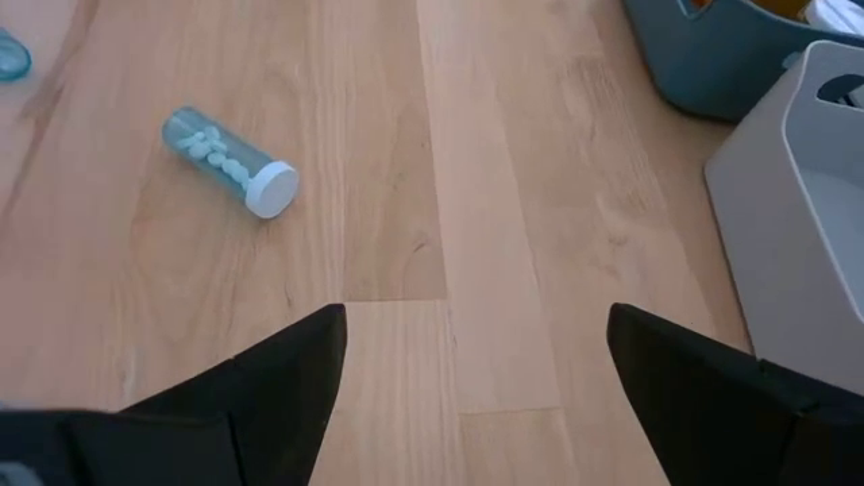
To aim the arm at the white bin at (785,170), jog it 161 mm to the right and 16 mm up.
The dark blue bin at (718,47) is located 251 mm from the end effector's fingertips.
The forward offset of the white bin at (785,170) from the gripper's fingertips along the gripper's pointing direction is 116 mm.
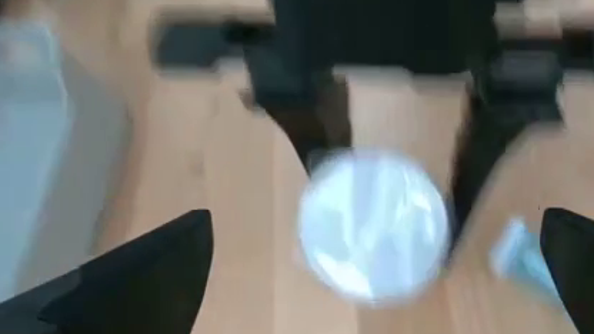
The white cap at (373,213) is located 30 mm from the end effector's fingertips.
